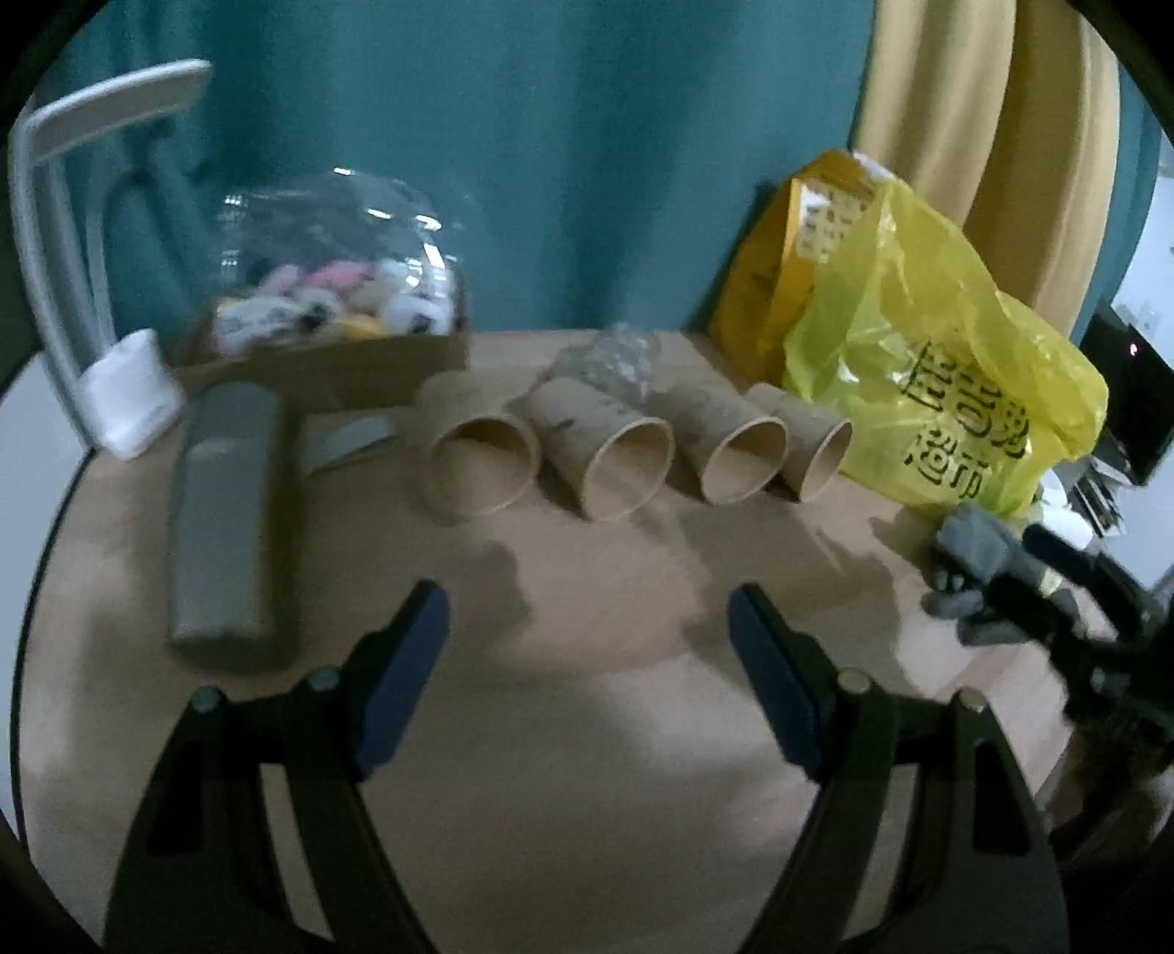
For a narrow frame that holds only half the photo, left or right, which half should go in so the part of the yellow plastic bag located at <963, 395> is excluded?
Answer: left
Would the yellow plastic bag located at <963, 395> appear on the left or right if this photo were shown mirrored?
Answer: left
